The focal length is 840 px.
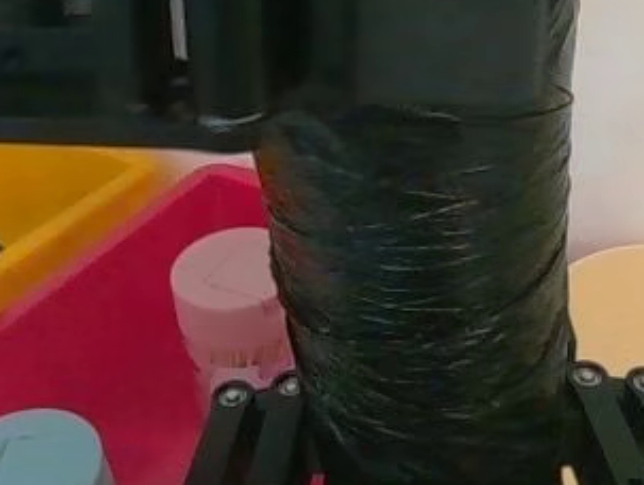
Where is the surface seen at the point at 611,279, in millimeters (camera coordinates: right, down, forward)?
(114, 15, 324)

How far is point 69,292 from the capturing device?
35.0 centimetres

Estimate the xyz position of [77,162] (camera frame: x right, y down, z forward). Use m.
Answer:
(-0.125, -0.042, 0.441)

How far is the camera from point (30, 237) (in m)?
0.374

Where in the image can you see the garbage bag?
(409, 245)

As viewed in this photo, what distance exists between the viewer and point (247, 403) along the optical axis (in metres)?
0.152

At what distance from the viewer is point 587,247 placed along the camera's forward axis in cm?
34.8

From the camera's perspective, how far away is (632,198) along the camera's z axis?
324 millimetres

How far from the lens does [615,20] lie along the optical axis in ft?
0.943

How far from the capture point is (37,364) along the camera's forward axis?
348 mm

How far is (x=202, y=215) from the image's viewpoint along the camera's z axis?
1.334 feet

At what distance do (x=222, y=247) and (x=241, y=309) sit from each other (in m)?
0.036
